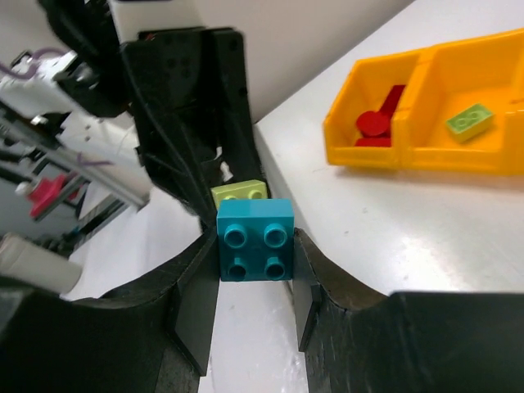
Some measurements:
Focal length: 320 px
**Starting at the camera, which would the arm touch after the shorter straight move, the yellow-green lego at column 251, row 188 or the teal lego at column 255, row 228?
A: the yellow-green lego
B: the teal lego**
B

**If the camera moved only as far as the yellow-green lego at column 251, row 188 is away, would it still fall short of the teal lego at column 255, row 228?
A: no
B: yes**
A

